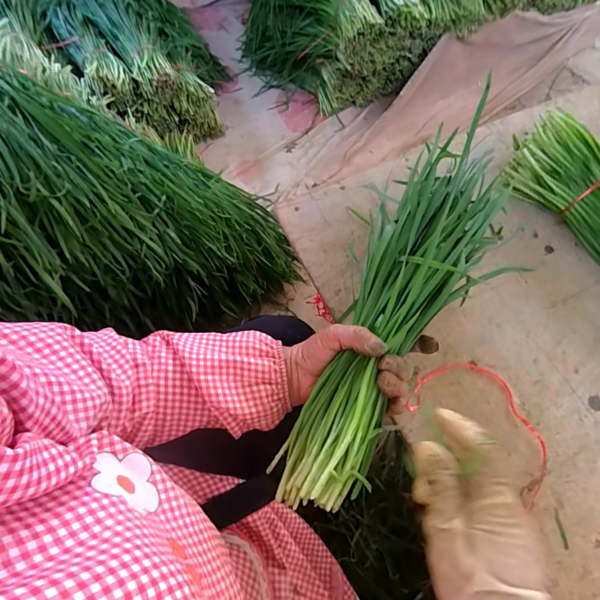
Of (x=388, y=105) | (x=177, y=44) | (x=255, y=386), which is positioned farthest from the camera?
(x=388, y=105)

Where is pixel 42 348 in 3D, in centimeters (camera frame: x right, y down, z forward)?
(-18.2, 3.5, 24.5)

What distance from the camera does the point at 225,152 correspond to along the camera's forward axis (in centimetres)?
104.6

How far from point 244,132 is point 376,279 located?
94.2cm

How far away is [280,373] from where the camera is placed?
0.333 metres

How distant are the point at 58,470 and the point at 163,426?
5.94 inches

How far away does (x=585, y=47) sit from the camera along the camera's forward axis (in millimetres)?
1227

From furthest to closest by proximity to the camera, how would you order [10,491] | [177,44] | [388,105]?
[388,105], [177,44], [10,491]

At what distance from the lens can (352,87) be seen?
1.066 meters

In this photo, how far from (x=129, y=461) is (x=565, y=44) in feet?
5.428

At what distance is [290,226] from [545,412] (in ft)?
1.275

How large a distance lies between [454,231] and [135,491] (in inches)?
13.06

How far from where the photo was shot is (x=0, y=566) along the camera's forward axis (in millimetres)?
141

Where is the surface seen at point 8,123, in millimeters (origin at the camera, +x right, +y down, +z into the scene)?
(-405, -246, 483)

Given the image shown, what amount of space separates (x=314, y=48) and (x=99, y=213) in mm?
829

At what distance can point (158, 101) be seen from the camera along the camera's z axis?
35.41 inches

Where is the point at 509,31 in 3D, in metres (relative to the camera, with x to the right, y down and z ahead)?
(0.620, -0.794, 1.027)

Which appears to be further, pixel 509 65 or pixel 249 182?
pixel 509 65

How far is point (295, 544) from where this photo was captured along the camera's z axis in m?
0.403

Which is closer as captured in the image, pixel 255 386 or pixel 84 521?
pixel 84 521

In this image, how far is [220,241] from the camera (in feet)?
2.280

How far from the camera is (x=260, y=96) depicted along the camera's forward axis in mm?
1151

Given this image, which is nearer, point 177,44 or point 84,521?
point 84,521
